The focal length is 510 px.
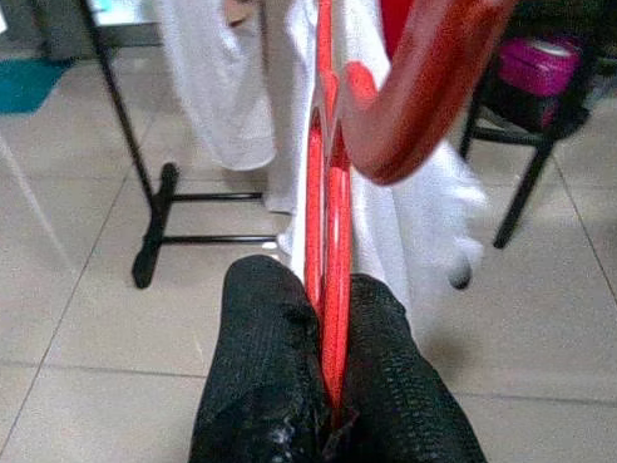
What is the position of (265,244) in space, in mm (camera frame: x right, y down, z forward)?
(-97, 27, 1098)

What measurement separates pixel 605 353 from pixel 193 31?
0.896m

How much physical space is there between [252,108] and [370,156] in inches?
32.15

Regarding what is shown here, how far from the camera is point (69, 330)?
3.124ft

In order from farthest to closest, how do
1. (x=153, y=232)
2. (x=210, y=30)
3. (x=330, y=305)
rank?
1. (x=153, y=232)
2. (x=210, y=30)
3. (x=330, y=305)

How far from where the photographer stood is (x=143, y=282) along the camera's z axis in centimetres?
101.5

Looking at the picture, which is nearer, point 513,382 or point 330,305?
point 330,305

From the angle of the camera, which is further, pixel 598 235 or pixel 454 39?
pixel 598 235

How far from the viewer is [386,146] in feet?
0.196

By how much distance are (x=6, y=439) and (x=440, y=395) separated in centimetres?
97.5

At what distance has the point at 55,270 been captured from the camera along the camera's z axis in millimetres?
1055

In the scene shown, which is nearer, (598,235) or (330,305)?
(330,305)

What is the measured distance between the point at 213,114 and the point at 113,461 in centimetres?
61.1

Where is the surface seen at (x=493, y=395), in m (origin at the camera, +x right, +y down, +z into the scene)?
(0.310, 0.277, 0.863)

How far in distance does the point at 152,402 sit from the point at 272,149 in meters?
0.498

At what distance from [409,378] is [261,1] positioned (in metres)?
0.694

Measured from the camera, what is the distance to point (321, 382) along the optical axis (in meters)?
0.064

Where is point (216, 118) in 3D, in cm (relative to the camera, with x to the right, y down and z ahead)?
(-16.7, -20.3, 89.7)

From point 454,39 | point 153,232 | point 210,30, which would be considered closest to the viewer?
point 454,39

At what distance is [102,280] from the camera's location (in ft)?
3.396

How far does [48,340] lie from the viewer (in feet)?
3.074

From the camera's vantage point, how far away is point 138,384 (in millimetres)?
876

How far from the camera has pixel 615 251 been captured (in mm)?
1067
